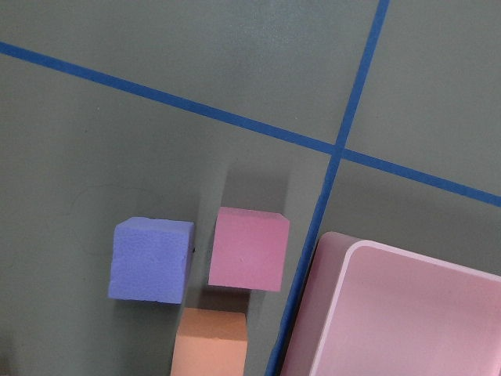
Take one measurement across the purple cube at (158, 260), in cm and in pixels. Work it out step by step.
Actual span ≈ 6.1 cm
Endpoints: (112, 256), (189, 264)
Span in pixels = √((189 − 112)² + (264 − 256)²) = 77 px
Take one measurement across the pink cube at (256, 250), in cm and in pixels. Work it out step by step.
Actual span ≈ 5.9 cm
Endpoints: (213, 245), (285, 254)
Span in pixels = √((285 − 213)² + (254 − 245)²) = 73 px
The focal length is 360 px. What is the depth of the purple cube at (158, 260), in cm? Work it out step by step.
Distance from the camera = focal length × actual span ÷ span in pixels = 360 × 6.1 ÷ 77 = 28.5 cm
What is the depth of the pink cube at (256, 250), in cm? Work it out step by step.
Distance from the camera = focal length × actual span ÷ span in pixels = 360 × 5.9 ÷ 73 = 29.1 cm
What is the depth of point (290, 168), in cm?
35.4
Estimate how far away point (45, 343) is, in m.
0.344
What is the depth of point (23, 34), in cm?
33.2
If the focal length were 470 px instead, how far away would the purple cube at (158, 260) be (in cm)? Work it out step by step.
Distance from the camera = focal length × actual span ÷ span in pixels = 470 × 6.1 ÷ 77 = 37.2 cm
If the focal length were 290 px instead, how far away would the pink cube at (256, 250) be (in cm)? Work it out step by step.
Distance from the camera = focal length × actual span ÷ span in pixels = 290 × 5.9 ÷ 73 = 23.4 cm
